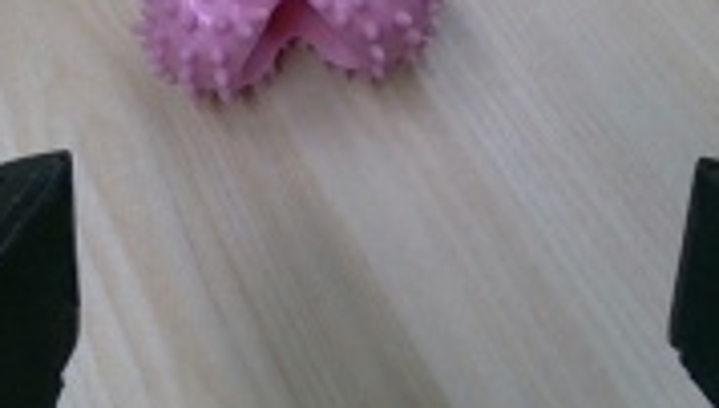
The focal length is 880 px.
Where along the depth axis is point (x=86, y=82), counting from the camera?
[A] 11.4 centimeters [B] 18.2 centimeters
[B] 18.2 centimeters
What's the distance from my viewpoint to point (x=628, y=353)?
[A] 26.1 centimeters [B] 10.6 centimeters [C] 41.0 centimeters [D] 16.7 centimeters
[D] 16.7 centimeters
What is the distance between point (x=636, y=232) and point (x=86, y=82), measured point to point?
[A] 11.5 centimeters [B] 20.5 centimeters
[A] 11.5 centimeters
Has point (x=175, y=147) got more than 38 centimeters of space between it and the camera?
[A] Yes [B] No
[B] No
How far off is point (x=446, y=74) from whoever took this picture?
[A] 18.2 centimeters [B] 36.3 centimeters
[A] 18.2 centimeters
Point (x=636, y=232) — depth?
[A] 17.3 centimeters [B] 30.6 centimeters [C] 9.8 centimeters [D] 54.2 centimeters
[A] 17.3 centimeters
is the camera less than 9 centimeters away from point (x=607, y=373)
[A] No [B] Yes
[A] No
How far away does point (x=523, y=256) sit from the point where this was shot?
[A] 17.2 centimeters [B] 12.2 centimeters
[A] 17.2 centimeters
